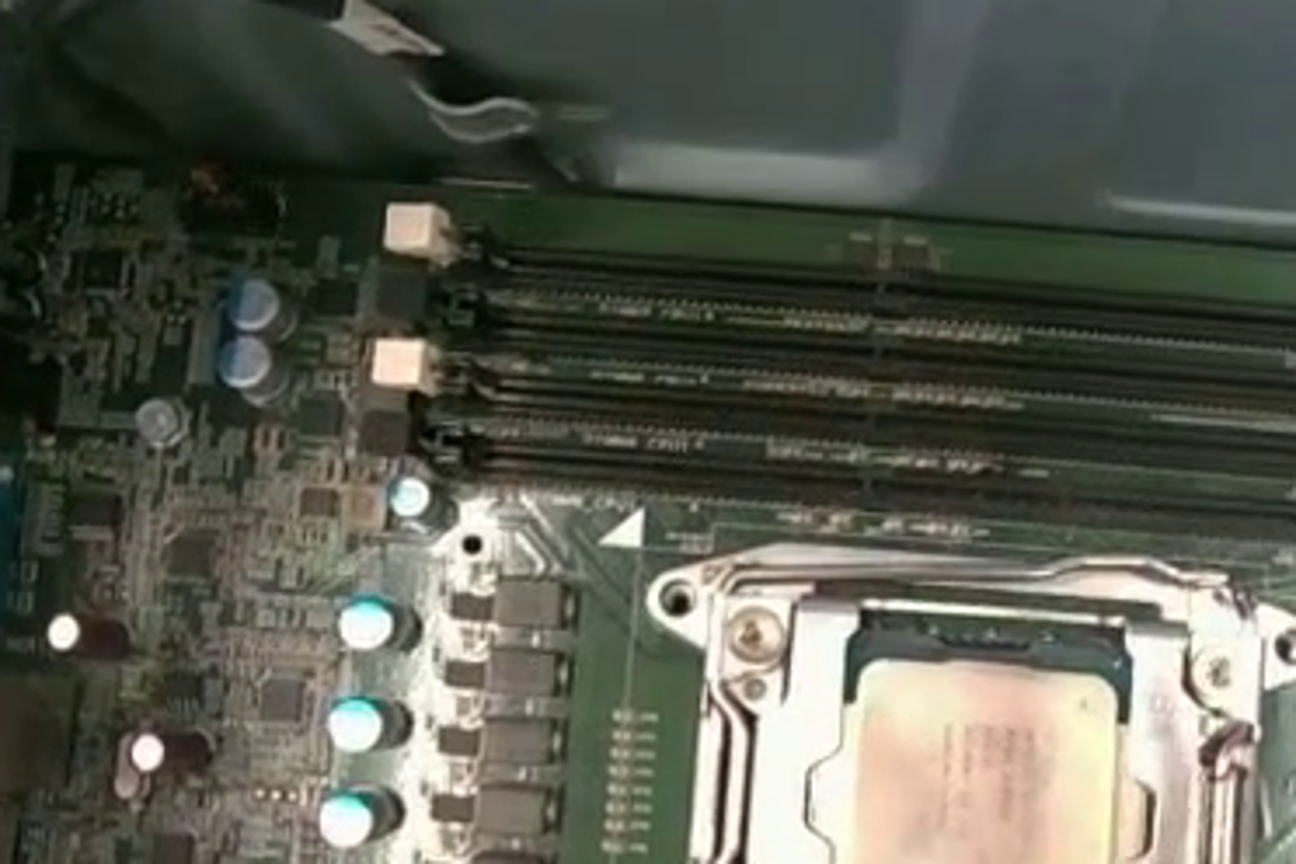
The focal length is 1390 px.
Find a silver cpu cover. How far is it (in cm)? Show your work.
Location: (977, 803)
Edges: (697, 793), (1257, 825)
Apparent size = √((1257 − 697)² + (825 − 793)²) = 561 px
Actual size ≈ 8.3 cm
Depth = focal length × actual size / apparent size = 1390 × 8.3 / 561 = 20.6 cm
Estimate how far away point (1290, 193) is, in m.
0.203
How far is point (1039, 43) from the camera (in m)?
0.166
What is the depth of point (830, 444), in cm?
21.3
